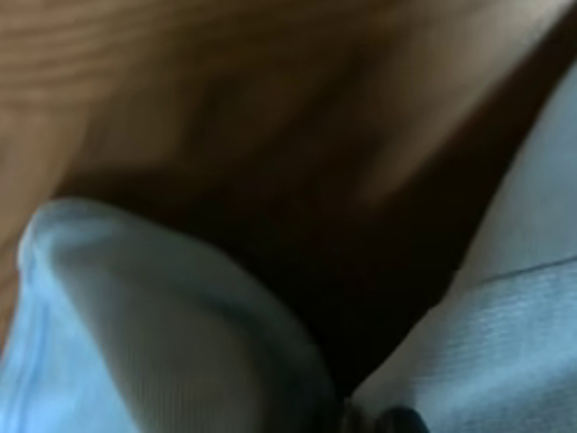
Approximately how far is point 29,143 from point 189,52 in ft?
0.155

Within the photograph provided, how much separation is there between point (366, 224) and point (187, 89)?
51mm

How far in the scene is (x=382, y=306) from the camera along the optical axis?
183mm

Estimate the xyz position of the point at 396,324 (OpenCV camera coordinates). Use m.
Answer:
(0.027, 0.026, 0.185)

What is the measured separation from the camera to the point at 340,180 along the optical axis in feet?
0.571

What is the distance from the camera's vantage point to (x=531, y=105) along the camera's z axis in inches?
6.22

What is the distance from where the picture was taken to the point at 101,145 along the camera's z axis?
18.4 cm

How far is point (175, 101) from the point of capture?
0.577 ft

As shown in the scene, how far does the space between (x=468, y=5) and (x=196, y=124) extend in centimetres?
6.7

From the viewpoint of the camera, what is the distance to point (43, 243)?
0.184 meters

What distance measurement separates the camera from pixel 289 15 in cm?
16.3

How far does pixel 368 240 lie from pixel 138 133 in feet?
0.195

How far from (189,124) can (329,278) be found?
0.049 m

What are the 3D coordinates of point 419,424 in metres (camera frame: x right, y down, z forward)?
(0.015, 0.023, 0.086)

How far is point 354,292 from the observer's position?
0.184 meters

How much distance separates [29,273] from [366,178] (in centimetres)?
8.5

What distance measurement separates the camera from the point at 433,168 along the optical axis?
168mm

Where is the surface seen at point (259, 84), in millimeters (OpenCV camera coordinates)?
(-6, -30, 170)
